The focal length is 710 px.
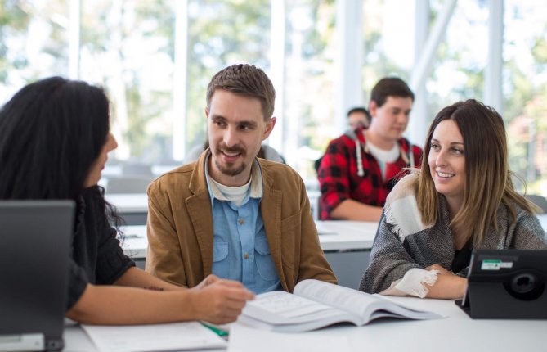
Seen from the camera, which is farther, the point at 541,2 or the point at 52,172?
the point at 541,2

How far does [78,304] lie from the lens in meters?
1.50

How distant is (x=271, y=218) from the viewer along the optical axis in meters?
2.31

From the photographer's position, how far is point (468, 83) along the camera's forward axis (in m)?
7.39

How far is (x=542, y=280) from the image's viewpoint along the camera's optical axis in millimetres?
1828

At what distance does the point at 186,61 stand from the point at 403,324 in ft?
20.5

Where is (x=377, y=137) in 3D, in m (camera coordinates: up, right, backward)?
(0.23, 0.60, -4.16)

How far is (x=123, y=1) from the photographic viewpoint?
730 centimetres

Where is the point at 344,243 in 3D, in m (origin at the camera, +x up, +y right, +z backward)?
(-0.29, 0.30, -3.06)

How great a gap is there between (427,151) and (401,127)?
181cm

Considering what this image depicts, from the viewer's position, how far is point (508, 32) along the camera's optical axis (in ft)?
23.1

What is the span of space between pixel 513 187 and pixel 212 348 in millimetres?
1387

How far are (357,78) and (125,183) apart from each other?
13.0 feet

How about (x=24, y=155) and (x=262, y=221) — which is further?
(x=262, y=221)

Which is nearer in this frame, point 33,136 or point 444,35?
point 33,136

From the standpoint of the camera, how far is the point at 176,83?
25.1ft

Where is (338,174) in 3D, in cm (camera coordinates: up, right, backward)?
(1, 37, -402)

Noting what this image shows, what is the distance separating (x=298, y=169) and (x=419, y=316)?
6.45m

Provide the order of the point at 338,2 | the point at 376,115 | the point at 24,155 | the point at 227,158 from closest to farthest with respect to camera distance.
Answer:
the point at 24,155
the point at 227,158
the point at 376,115
the point at 338,2

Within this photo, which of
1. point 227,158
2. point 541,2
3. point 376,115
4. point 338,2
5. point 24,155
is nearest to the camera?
point 24,155

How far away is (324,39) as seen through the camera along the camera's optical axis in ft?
26.8

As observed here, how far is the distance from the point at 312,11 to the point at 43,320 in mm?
7237

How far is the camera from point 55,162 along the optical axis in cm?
147
